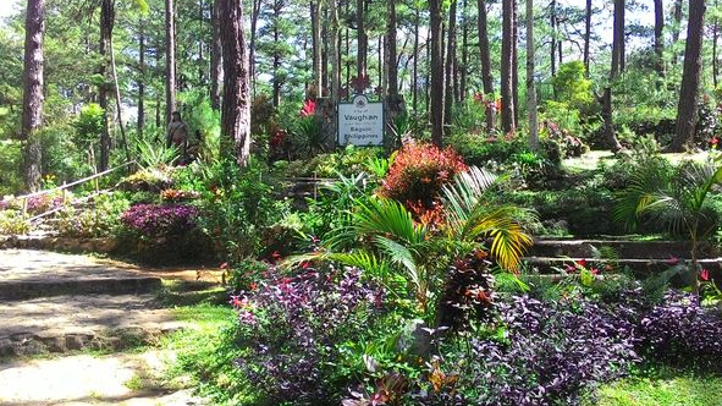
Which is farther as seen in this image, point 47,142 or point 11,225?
point 47,142

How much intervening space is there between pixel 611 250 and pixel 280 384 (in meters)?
4.14

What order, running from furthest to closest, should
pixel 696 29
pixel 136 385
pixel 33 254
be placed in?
pixel 696 29 → pixel 33 254 → pixel 136 385

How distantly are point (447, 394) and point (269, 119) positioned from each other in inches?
552

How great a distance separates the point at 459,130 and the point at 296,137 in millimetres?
4958

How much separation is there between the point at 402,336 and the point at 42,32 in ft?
44.8

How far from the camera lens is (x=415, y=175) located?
23.0 ft

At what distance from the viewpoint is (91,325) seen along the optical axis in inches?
208

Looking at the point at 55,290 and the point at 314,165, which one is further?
the point at 314,165

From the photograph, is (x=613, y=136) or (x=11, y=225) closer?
(x=11, y=225)

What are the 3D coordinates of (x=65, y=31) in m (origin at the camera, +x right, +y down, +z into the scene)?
(-14.29, -8.31, 30.23)

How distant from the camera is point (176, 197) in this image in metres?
10.2

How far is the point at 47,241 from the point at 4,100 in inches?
1047

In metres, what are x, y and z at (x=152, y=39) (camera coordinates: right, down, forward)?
(-12.47, -9.74, 37.24)

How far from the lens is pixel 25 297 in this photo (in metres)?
6.40

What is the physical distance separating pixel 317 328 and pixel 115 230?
672 centimetres

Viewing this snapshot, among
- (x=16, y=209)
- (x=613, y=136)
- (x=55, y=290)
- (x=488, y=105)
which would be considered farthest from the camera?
(x=488, y=105)

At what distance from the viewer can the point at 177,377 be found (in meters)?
4.48

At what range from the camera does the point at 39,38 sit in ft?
45.8

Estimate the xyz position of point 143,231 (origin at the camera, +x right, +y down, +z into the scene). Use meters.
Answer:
(-3.13, 0.41, 8.99)

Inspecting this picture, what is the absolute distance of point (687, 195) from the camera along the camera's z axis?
604 centimetres

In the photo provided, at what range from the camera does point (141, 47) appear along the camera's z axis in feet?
120

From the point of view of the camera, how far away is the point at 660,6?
26083 millimetres
